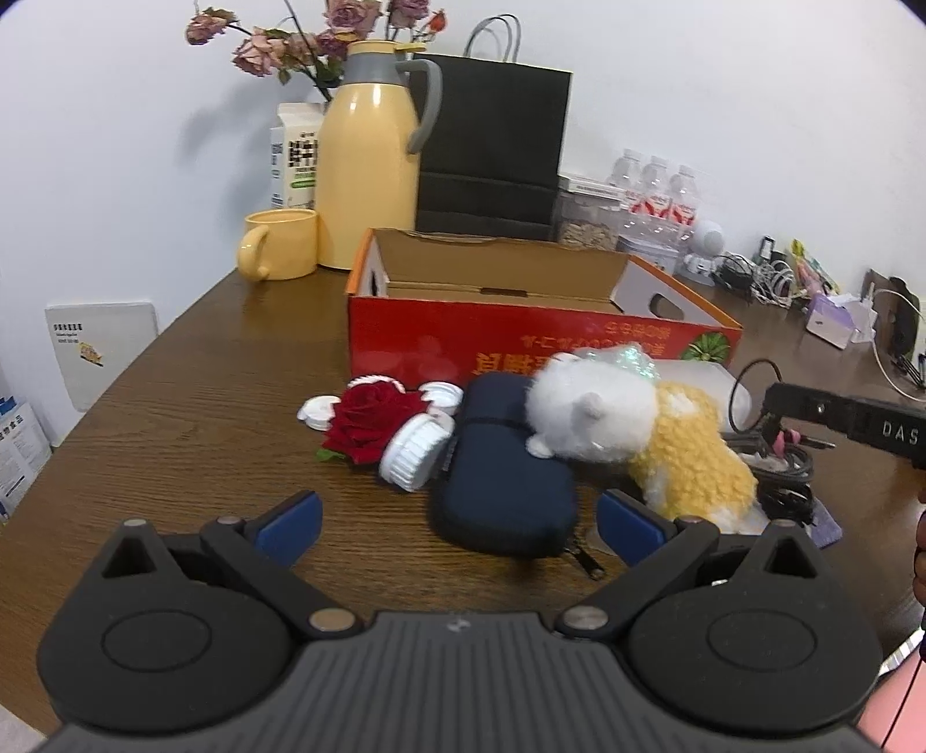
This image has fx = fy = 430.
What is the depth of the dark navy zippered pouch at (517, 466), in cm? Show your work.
Real span ≈ 6.7 cm
Edges: (447, 456), (574, 475)
Span in the image = √((574 - 447)² + (475 - 456)²) = 128 px
Depth = focal length × real span / span in the image = 430 × 6.7 / 128 = 22.5 cm
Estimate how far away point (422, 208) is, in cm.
64.2
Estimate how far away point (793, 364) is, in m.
0.466
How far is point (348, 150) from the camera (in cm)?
46.0
